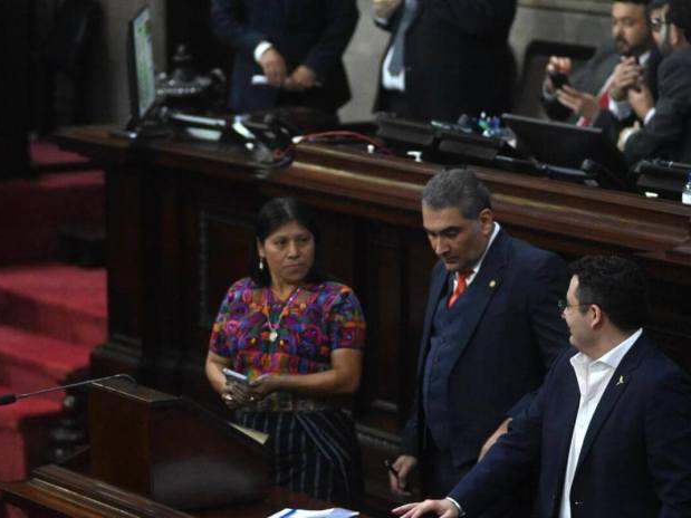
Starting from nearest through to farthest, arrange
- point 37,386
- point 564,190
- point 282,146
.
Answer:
point 564,190 < point 282,146 < point 37,386

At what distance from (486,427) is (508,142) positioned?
2106 millimetres

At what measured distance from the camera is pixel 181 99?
14763 millimetres

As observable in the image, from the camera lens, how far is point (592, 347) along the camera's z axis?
26.5 feet

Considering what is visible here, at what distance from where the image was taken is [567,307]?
8.15 meters

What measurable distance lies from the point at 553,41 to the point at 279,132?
12.6ft

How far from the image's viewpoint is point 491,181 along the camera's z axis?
10.6 metres

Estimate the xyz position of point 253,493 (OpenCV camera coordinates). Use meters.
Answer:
(-0.22, 0.56, 8.48)

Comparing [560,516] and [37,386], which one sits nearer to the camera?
[560,516]

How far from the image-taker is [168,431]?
27.1 feet

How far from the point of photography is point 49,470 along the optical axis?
8.74 meters

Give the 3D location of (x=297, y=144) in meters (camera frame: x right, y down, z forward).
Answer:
(-0.16, -0.39, 12.16)

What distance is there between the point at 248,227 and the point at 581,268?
4.85 m

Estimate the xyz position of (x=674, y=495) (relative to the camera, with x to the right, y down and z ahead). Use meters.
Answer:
(0.72, 0.52, 7.78)

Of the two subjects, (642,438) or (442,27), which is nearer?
(642,438)

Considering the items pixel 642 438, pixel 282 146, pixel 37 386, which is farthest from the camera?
pixel 37 386

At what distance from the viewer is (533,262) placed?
30.1ft

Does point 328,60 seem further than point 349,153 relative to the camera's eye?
Yes

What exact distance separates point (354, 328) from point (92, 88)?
1093cm

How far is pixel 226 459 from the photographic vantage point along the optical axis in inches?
329

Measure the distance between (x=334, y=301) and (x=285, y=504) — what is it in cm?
145

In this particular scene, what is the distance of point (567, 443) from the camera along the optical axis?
8.17 metres

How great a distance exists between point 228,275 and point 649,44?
5.83 ft
